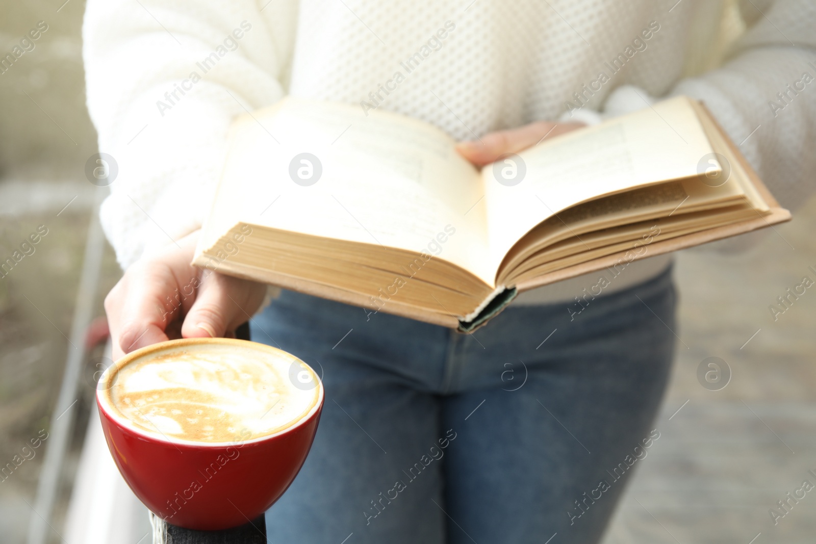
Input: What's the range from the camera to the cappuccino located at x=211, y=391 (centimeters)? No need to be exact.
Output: Approximately 37 centimeters.
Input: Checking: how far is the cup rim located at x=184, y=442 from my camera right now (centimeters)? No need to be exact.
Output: Approximately 32 centimeters.
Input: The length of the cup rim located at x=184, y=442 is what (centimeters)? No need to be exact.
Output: Approximately 9 centimeters.
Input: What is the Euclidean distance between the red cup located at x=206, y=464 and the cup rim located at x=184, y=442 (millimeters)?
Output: Approximately 12 millimeters.
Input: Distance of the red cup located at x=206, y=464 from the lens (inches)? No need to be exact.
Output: Approximately 13 inches.
